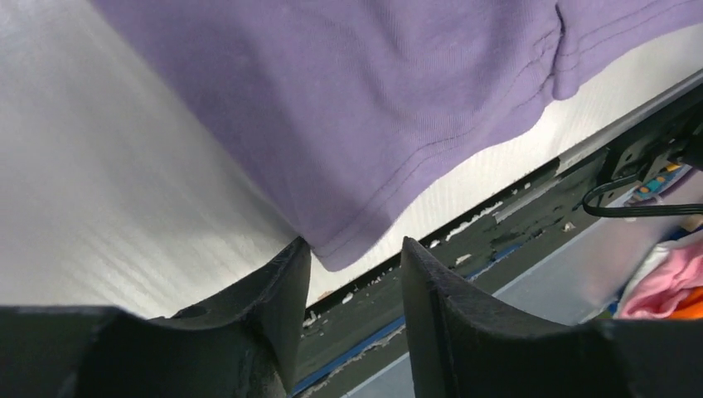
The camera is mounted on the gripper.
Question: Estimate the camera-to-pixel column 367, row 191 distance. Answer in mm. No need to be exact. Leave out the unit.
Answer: 151

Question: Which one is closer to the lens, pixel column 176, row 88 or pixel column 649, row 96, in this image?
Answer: pixel column 176, row 88

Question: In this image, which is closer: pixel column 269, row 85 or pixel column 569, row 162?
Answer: pixel column 269, row 85

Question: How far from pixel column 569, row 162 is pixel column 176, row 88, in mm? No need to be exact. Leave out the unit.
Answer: 230

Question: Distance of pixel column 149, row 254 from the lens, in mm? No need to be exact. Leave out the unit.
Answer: 118

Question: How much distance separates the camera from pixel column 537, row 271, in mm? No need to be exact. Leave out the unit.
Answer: 330

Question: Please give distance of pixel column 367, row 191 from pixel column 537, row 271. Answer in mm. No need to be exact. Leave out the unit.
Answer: 252

